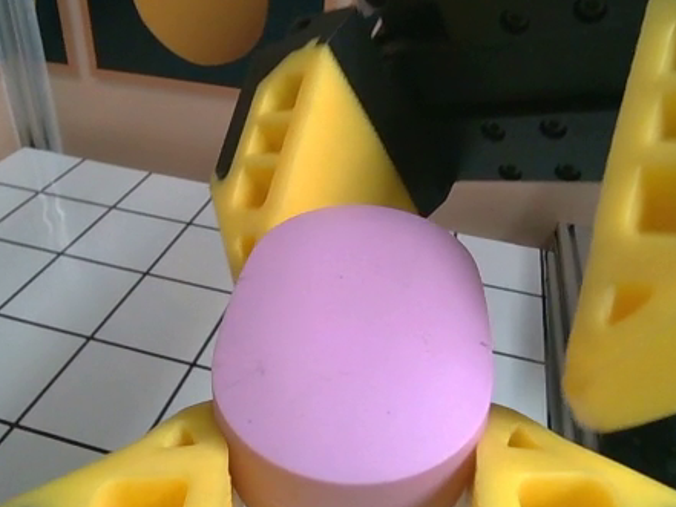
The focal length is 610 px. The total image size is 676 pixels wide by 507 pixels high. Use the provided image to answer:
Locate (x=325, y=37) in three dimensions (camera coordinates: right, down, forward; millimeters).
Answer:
(-3, -49, 134)

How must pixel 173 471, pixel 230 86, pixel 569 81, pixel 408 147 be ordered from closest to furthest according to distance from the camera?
pixel 173 471, pixel 569 81, pixel 408 147, pixel 230 86

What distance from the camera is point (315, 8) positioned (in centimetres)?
69.0

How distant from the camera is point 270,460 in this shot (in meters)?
0.073

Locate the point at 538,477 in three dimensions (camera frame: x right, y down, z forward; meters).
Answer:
(0.023, 0.026, 0.071)

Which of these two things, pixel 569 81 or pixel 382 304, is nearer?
pixel 382 304

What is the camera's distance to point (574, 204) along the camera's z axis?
0.745 meters

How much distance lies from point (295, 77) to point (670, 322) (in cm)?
9.4

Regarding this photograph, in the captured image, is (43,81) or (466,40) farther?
(43,81)

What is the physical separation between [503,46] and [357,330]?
89mm

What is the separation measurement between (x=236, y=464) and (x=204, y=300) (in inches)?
20.75

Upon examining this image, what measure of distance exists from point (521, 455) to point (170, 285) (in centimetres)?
56.7

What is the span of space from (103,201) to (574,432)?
566 mm

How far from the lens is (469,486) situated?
80mm

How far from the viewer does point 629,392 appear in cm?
8.1

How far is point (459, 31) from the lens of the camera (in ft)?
0.461

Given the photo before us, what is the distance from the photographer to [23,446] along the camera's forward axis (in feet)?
1.467

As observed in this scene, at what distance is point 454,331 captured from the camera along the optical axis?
0.270 feet

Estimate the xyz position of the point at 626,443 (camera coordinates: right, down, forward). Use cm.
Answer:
(21.7, 14.3, 46.2)

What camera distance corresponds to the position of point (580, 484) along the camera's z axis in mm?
71

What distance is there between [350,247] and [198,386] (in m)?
0.443

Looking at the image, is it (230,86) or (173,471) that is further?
(230,86)

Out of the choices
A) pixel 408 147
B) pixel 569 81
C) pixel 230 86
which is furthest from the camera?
pixel 230 86
